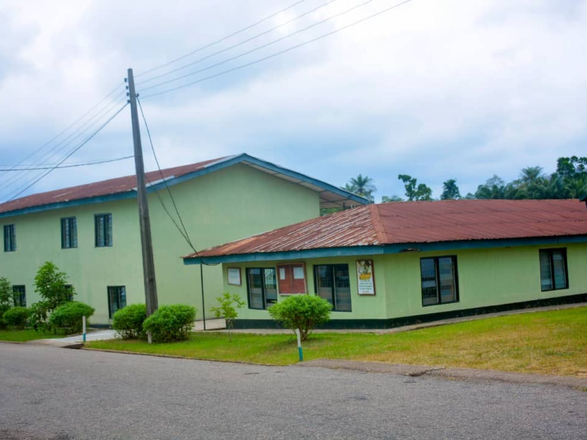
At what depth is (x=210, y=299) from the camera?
29756 millimetres

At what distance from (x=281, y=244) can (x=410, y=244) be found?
5.18m

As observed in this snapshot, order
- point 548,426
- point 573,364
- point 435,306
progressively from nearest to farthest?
1. point 548,426
2. point 573,364
3. point 435,306

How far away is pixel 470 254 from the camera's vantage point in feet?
70.9

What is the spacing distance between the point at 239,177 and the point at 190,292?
19.8ft

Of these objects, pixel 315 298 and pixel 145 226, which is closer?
pixel 315 298

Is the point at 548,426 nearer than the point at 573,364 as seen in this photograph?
Yes

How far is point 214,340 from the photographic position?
2075 centimetres

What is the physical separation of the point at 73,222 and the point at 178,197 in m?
6.45

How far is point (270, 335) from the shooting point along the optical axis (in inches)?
815

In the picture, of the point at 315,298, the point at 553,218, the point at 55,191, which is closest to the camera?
the point at 315,298

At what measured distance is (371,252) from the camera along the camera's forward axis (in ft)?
62.4

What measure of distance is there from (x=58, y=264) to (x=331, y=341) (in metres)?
20.1

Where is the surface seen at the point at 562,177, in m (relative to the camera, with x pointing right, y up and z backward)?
(25.11, 3.96, -63.23)

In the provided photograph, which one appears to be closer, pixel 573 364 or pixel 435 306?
pixel 573 364

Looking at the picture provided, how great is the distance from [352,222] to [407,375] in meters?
11.9

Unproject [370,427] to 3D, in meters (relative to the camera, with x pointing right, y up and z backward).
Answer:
(0.89, -2.38, -7.75)

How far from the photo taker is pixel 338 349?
15.8m

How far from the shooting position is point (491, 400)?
8773 mm

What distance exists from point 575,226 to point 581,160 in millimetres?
43692

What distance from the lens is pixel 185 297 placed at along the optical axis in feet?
95.2

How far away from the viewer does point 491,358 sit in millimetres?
12222

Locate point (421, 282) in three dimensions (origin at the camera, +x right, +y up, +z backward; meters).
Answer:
(3.91, -1.91, -20.59)
